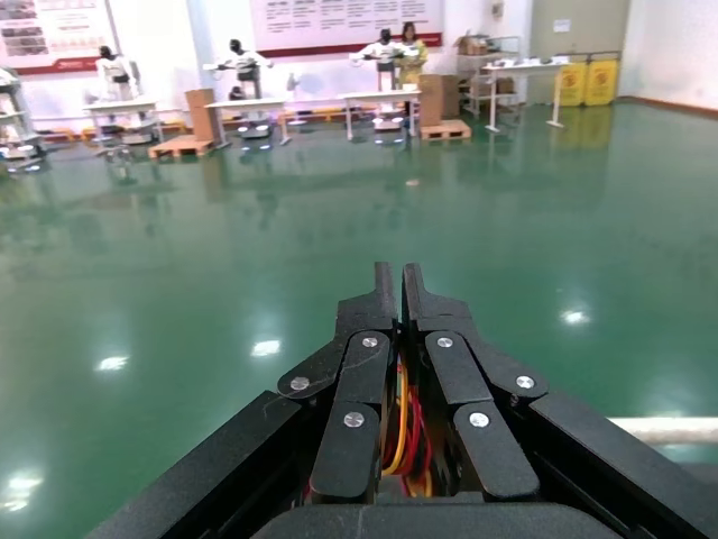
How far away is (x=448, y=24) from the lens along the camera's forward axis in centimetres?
723.5

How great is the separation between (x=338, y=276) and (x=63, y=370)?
148.5 centimetres

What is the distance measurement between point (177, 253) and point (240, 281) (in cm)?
73.2

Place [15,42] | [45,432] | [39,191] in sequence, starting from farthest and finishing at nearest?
[15,42]
[39,191]
[45,432]

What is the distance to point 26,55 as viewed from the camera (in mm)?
6628

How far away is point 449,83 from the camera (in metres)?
7.183

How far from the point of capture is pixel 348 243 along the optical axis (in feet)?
11.398

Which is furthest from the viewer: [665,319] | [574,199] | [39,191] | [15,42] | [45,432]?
[15,42]

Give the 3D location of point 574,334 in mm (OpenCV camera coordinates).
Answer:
(1018, 304, 2282)

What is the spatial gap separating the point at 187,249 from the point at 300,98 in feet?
15.322

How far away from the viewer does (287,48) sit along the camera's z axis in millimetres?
7144

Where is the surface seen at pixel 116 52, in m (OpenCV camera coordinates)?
(-3.344, -2.991, 6.760)

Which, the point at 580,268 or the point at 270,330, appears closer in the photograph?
the point at 270,330

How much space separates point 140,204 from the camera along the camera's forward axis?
4553mm

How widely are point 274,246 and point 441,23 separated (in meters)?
5.424

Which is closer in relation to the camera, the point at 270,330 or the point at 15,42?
the point at 270,330

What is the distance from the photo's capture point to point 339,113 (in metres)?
7.606

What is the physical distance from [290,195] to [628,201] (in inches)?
116.40

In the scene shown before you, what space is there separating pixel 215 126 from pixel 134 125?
4.124 feet

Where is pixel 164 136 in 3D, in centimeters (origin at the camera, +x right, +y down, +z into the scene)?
(-282.8, -193.3, 714.5)

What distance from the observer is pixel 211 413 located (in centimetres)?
188.6

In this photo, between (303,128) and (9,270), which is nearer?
(9,270)

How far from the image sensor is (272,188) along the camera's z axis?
16.162ft
